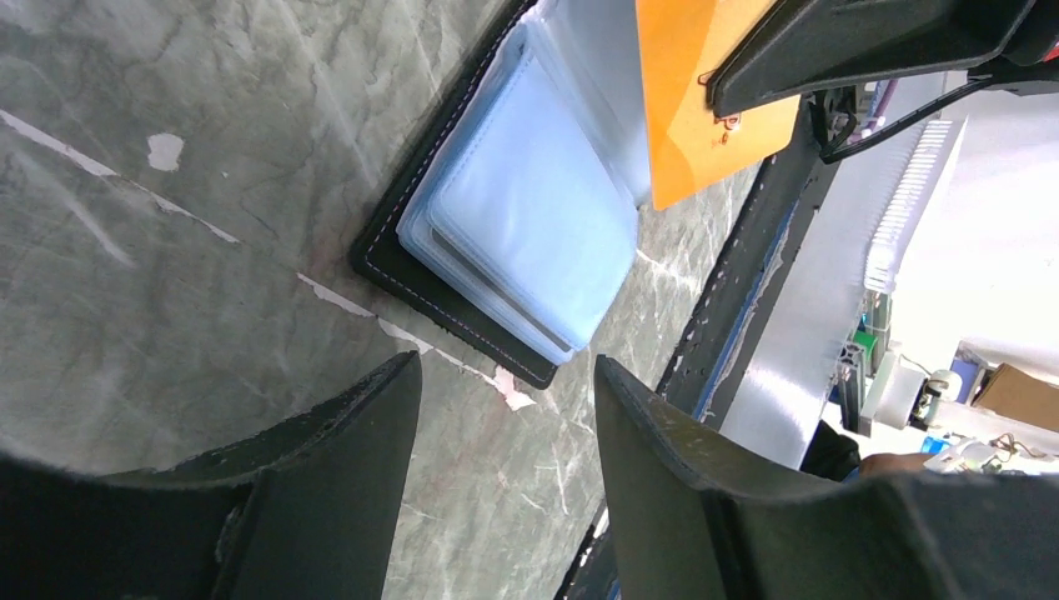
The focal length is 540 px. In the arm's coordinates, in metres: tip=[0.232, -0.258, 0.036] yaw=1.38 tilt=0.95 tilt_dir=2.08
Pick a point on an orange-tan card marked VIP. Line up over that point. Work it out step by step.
Orange-tan card marked VIP: pixel (693, 30)
Spot straight below the gripper: (439, 337)
Gap right in the picture ~ 0.046 m
Gap up in the picture ~ 0.087 m
Picture right, in the arm's axes = (cos(yaw), sin(yaw)) = (cos(1.38), sin(1.38)) = (0.190, 0.982)
Picture up, in the arm's axes = (-sin(yaw), cos(yaw)) = (-0.982, 0.190)
Move = gap right * picture right + gap up * picture up = 0.046 * (0.190, 0.982) + 0.087 * (-0.982, 0.190) = (-0.077, 0.062) m
Goal = tip + move = (0.232, -0.258) + (-0.077, 0.062) = (0.155, -0.196) m
Length of the move = sqrt((-0.077)**2 + 0.062**2) = 0.099 m
Lined up before moving (within 0.02 m)? 0.099 >= 0.02, so no
